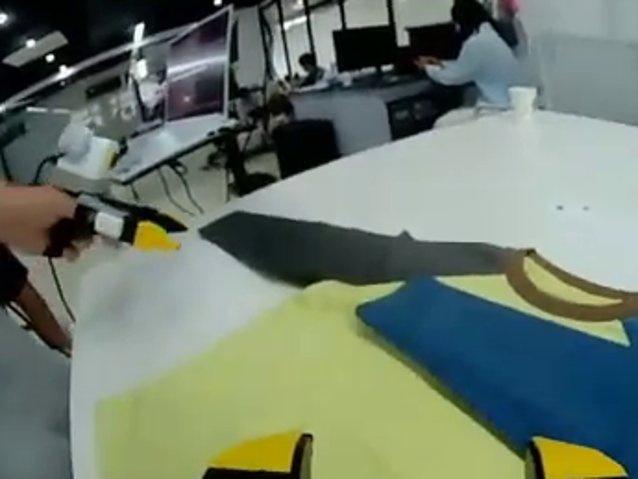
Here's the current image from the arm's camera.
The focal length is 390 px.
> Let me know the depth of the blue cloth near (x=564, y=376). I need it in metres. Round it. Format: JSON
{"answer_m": 0.21}
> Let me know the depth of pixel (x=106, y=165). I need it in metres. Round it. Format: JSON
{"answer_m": 0.40}
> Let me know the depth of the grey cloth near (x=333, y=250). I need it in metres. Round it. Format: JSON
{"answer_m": 0.44}
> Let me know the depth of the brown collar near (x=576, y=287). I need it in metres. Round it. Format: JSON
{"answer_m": 0.28}
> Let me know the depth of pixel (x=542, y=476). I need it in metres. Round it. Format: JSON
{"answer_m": 0.07}
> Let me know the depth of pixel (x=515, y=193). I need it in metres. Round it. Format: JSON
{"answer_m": 0.48}
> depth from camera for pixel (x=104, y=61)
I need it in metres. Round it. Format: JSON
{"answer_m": 5.14}
